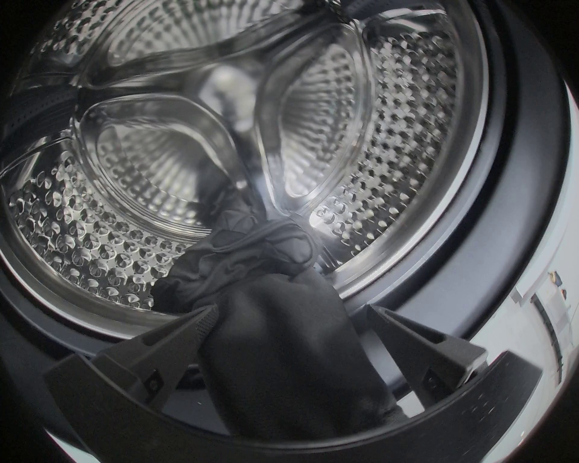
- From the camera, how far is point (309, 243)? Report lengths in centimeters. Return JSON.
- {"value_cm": 18.4}
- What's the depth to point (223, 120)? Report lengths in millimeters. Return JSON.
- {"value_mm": 177}
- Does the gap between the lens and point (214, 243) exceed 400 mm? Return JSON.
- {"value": false}
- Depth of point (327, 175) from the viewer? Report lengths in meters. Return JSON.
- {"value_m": 0.302}
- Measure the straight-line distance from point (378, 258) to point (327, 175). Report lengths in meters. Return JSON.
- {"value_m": 0.233}
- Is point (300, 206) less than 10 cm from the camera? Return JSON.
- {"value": false}
